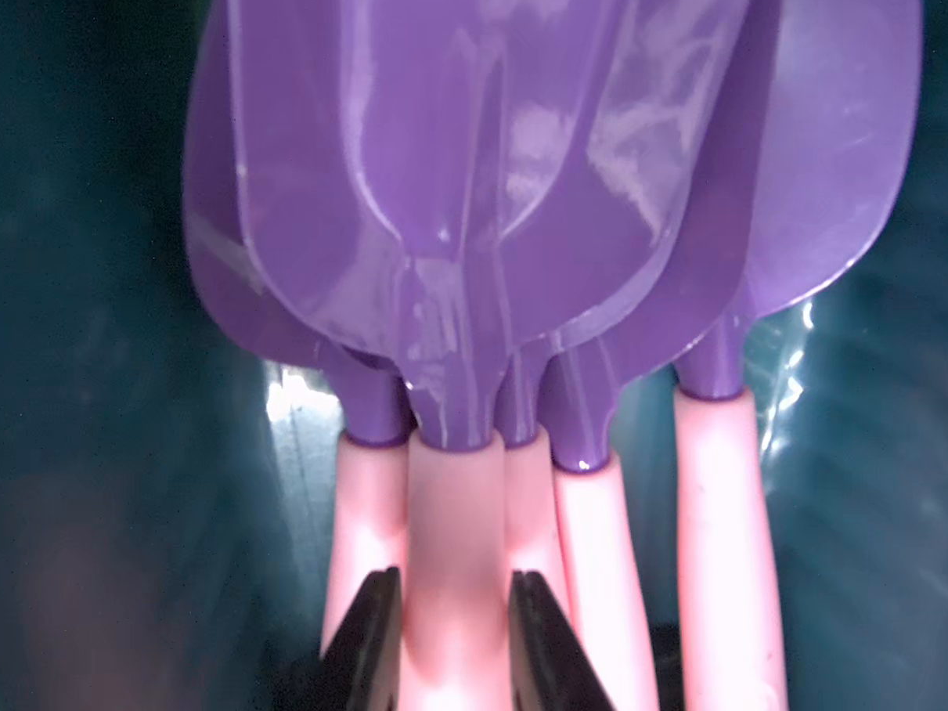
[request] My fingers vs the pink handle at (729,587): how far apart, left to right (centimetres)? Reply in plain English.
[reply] Maybe 5.7 centimetres right.
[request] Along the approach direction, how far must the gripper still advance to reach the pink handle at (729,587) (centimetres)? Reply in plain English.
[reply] 1.4 centimetres in the pointing direction.
